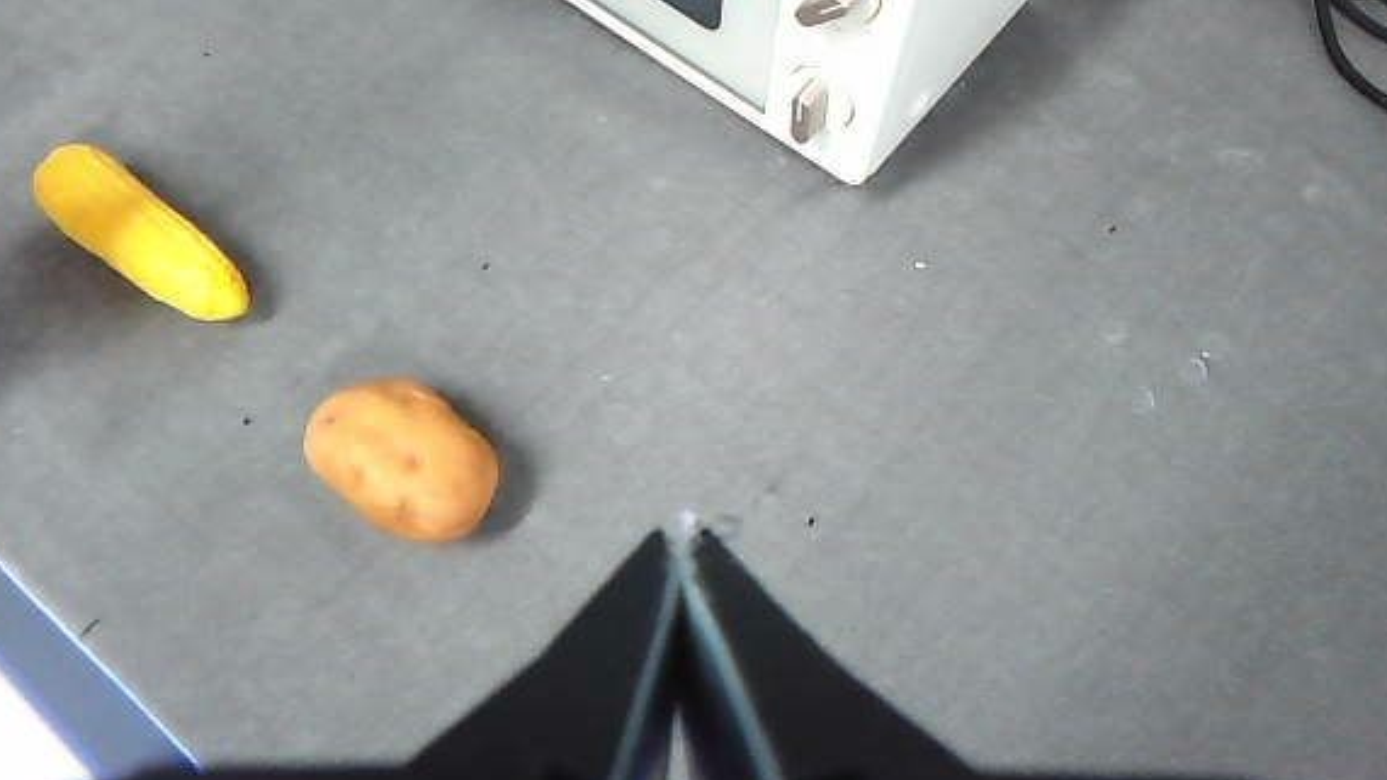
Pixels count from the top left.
If we cropped this photo down to only its left half, would the potato still be in it?

yes

Is the potato lost if only the left half of the frame is kept?

no

